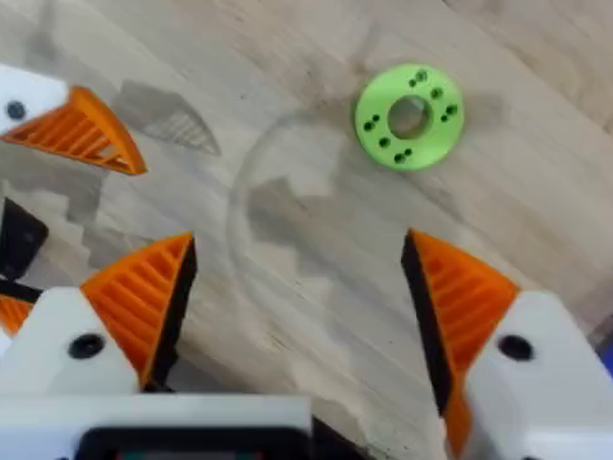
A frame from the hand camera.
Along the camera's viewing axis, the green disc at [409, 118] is 16.2 in out.
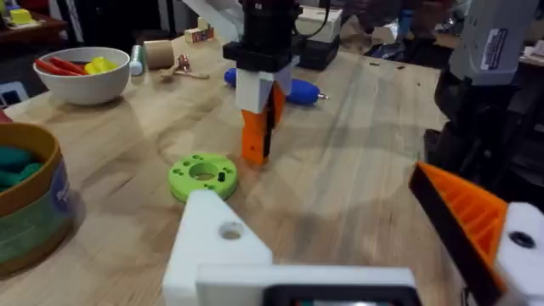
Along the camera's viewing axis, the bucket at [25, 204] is 10.4 in out.
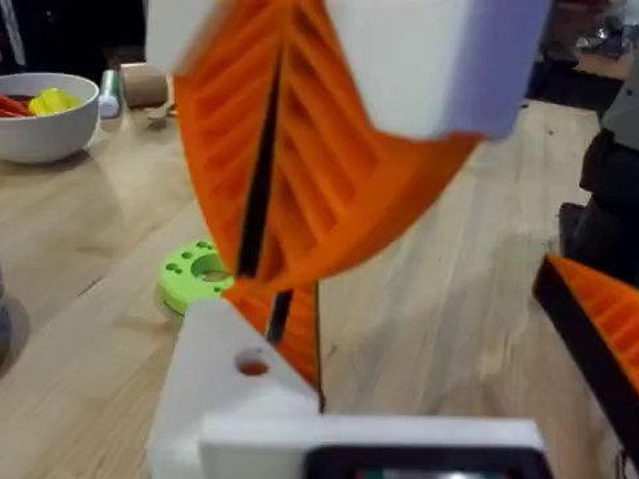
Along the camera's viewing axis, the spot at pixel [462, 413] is 13.1 in out.
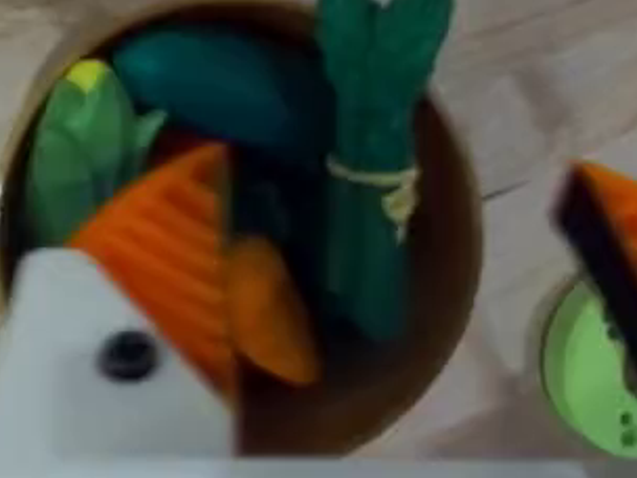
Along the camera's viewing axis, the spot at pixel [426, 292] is 9.8 in out.
